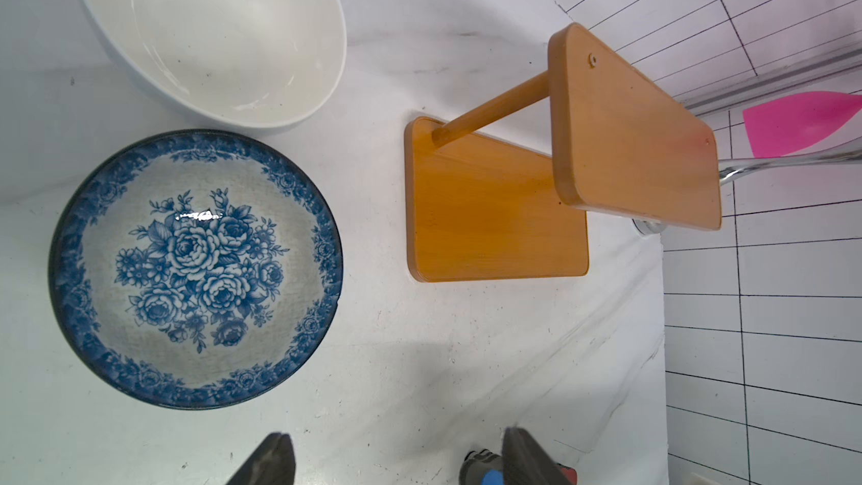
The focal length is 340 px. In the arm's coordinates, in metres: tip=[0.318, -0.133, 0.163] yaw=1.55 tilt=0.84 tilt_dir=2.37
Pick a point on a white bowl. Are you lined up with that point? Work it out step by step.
White bowl: at (216, 15)
Going straight down, the gripper lands at: (268, 374)
Offset right in the image: about -0.023 m
Offset up in the image: about 0.199 m
Image right, in the arm's axes = (cos(yaw), sin(yaw)) = (cos(1.55), sin(1.55)) = (0.021, 1.000)
Image up, in the arm's axes = (-sin(yaw), cos(yaw)) = (-1.000, 0.021)
Move = offset right * image right + offset up * image up = -0.023 * (0.021, 1.000) + 0.199 * (-1.000, 0.021) = (-0.199, -0.019) m
Goal = tip + move = (0.318, -0.133) + (-0.199, -0.019) = (0.119, -0.152) m
Length of the move = sqrt((-0.199)^2 + (-0.019)^2) = 0.200 m
Lined up (within 0.02 m)? 0.200 >= 0.02, so no
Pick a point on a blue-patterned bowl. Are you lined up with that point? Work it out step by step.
Blue-patterned bowl: at (195, 267)
Going straight down, the gripper lands at: (268, 374)
Offset right in the image: about -0.028 m
Offset up in the image: about 0.051 m
Image right, in the arm's axes = (cos(yaw), sin(yaw)) = (cos(1.55), sin(1.55)) = (0.021, 1.000)
Image up, in the arm's axes = (-sin(yaw), cos(yaw)) = (-1.000, 0.021)
Move = offset right * image right + offset up * image up = -0.028 * (0.021, 1.000) + 0.051 * (-1.000, 0.021) = (-0.052, -0.027) m
Goal = tip + move = (0.318, -0.133) + (-0.052, -0.027) = (0.266, -0.160) m
Length of the move = sqrt((-0.052)^2 + (-0.027)^2) = 0.059 m
Lined up (within 0.02 m)? 0.059 >= 0.02, so no
